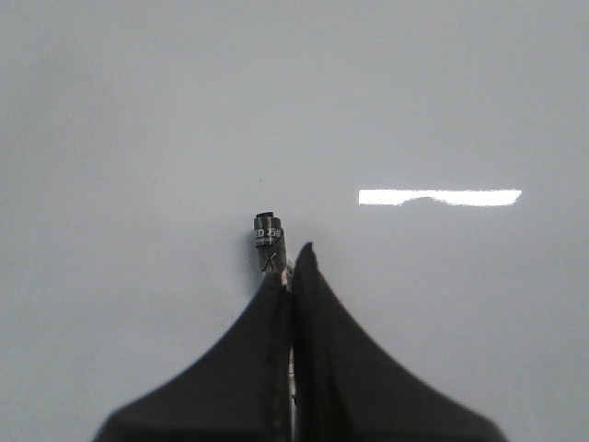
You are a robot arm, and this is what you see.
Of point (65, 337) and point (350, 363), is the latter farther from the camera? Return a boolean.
False

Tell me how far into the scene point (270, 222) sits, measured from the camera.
317 mm.

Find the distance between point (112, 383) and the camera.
347 mm.

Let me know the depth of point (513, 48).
337 mm.

